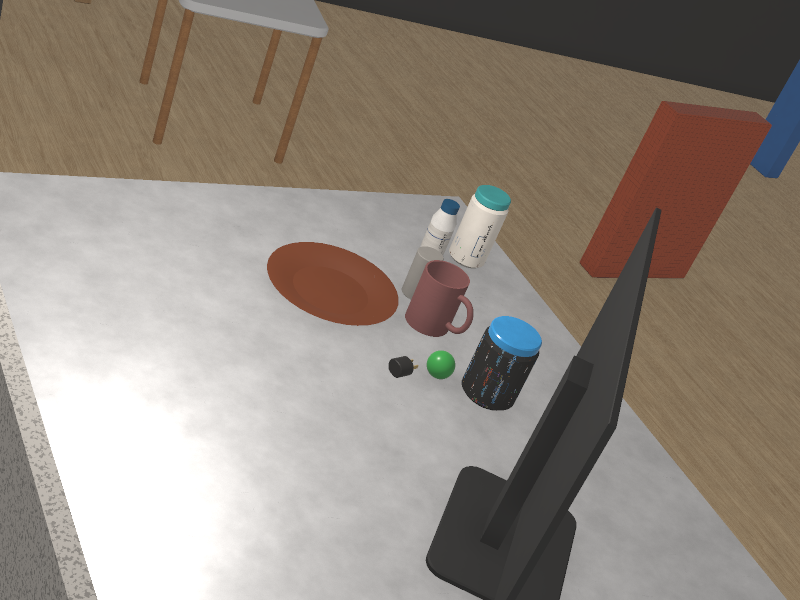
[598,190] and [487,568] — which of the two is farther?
[598,190]

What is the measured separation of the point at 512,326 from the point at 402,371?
172mm

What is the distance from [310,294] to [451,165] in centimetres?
227.1

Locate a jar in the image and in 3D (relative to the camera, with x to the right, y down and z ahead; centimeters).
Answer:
(501,363), at (14.4, 9.0, 161.9)

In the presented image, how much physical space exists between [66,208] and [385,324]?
0.514m

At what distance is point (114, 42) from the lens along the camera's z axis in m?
3.842

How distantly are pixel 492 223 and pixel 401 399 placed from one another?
44.2 cm

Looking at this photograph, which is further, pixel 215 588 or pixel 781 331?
pixel 781 331

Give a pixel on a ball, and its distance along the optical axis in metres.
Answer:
(440, 364), 1.662 metres

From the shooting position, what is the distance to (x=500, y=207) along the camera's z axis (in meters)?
1.919

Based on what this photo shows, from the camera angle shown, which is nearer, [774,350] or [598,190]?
[774,350]

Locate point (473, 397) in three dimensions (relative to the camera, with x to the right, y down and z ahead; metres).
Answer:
(0.107, 0.142, 1.663)

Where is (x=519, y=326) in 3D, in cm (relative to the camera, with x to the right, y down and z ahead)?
(17.3, 3.8, 165.3)

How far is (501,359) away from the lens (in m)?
1.616

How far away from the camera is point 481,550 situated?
1.410m

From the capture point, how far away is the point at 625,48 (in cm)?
539.3

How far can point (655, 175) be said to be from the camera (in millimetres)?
3441

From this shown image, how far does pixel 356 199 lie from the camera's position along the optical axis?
2051 mm

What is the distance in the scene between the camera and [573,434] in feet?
4.034
